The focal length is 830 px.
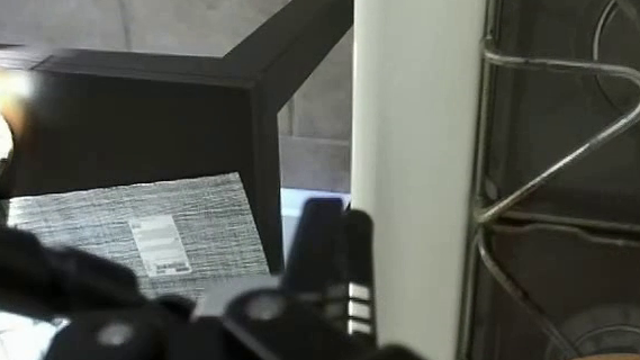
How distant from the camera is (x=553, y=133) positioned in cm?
46.3

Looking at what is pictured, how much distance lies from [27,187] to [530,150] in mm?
506

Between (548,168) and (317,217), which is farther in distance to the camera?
(548,168)

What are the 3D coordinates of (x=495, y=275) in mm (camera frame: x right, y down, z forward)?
(105, 57, 485)

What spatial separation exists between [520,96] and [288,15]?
51.7 centimetres

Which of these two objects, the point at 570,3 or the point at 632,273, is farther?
the point at 632,273

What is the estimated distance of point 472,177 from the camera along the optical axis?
0.491m

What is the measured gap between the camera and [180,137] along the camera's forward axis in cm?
72.7

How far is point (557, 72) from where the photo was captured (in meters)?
0.443

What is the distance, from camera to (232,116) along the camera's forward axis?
2.312ft

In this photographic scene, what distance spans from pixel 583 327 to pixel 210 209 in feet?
1.167

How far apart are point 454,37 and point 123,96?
14.28 inches

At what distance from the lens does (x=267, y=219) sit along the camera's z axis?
74.6 centimetres

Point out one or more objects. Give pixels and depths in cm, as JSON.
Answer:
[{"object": "dark side table", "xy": [156, 122], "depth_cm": 72.6}]

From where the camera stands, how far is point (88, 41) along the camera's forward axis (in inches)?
62.83

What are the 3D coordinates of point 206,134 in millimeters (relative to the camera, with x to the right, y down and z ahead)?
(-95, -40, 719)

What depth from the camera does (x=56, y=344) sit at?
0.365ft

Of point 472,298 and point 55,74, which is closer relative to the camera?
point 472,298
